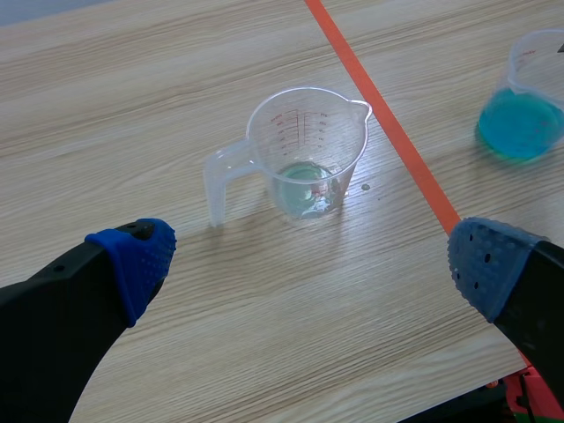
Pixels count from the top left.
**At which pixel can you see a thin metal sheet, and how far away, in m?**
Not visible

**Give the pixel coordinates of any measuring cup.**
<303, 155>

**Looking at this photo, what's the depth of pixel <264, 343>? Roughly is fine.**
0.29 metres

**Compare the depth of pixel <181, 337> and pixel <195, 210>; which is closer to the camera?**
Pixel <181, 337>

